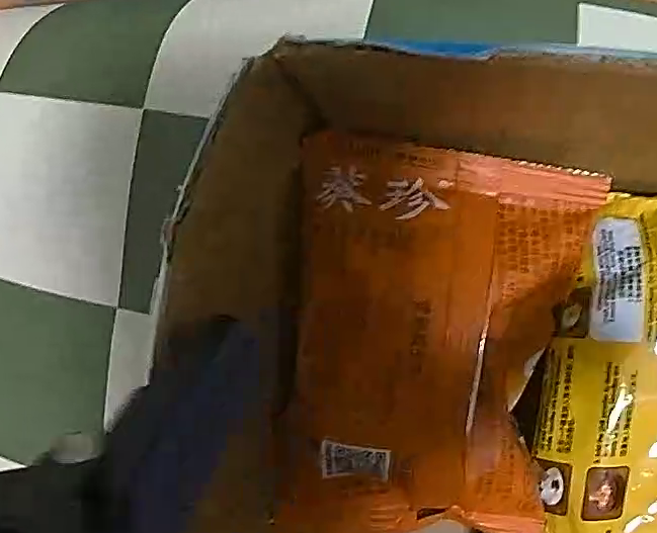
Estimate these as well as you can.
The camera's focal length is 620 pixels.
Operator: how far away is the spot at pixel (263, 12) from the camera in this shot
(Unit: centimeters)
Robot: The spot at pixel (263, 12) sits about 21.8 centimeters away.
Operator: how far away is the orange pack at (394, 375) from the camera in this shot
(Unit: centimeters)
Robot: The orange pack at (394, 375) sits about 14.6 centimeters away.
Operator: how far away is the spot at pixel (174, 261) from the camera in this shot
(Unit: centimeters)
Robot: The spot at pixel (174, 261) sits about 11.5 centimeters away.
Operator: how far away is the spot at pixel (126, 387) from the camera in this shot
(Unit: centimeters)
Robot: The spot at pixel (126, 387) sits about 21.6 centimeters away.
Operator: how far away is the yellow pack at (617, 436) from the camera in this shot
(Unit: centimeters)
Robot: The yellow pack at (617, 436) sits about 15.5 centimeters away.
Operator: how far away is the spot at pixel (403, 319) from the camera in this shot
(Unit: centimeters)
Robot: The spot at pixel (403, 319) sits about 14.6 centimeters away.
